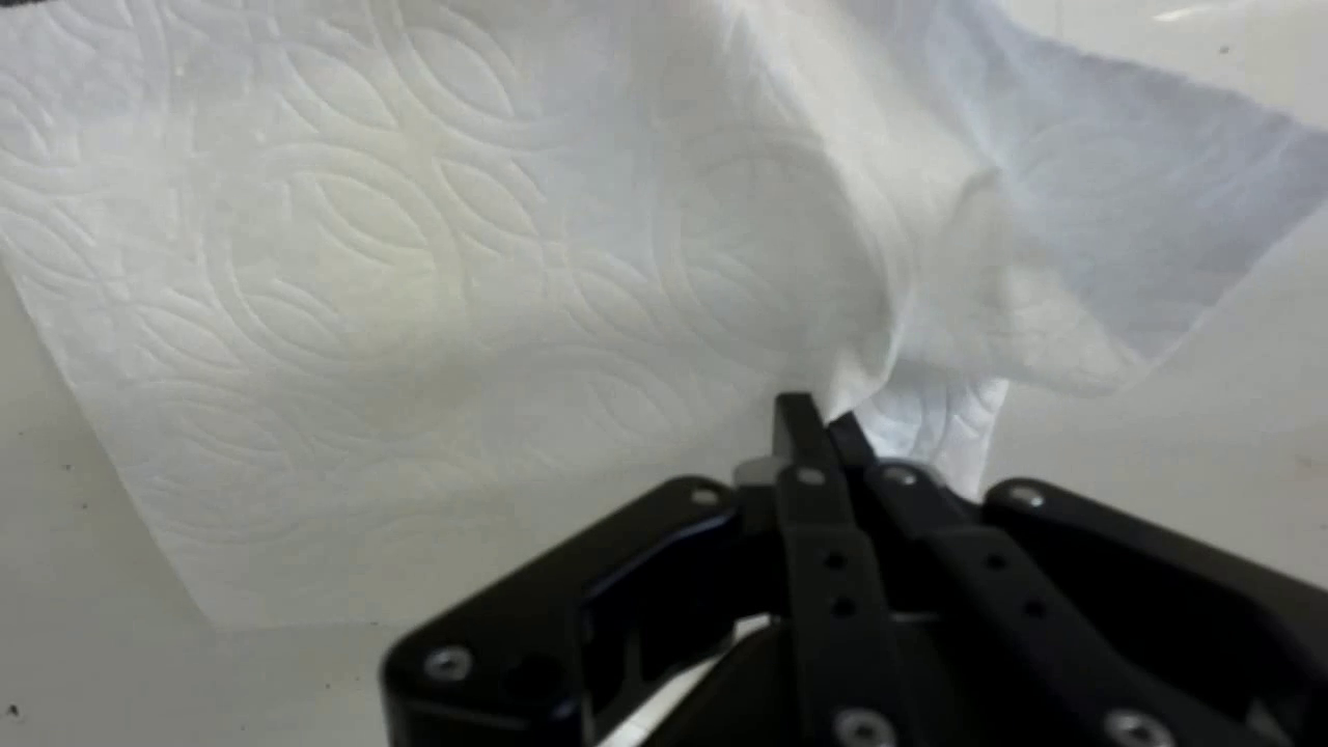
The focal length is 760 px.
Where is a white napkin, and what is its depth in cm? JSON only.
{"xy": [489, 302], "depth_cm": 18.2}
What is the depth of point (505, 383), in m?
0.192
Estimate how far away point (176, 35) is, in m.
0.160
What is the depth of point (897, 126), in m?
0.159
